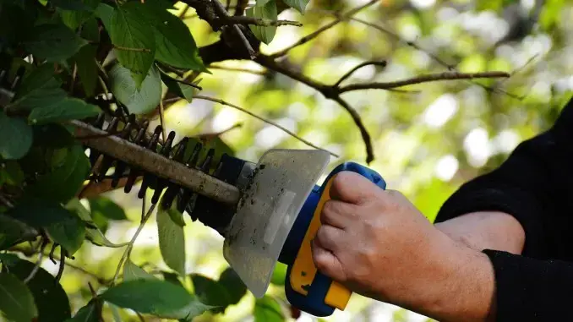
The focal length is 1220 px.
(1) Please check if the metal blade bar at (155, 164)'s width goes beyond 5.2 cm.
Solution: no
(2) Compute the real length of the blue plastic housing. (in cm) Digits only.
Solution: 18
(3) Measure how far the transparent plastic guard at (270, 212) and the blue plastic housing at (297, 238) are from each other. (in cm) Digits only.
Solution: 7
